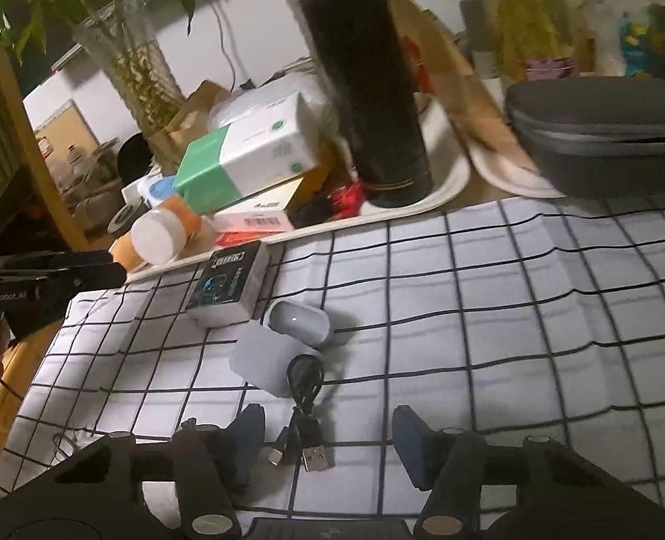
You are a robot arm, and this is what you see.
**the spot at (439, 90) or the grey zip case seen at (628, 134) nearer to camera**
grey zip case seen at (628, 134)

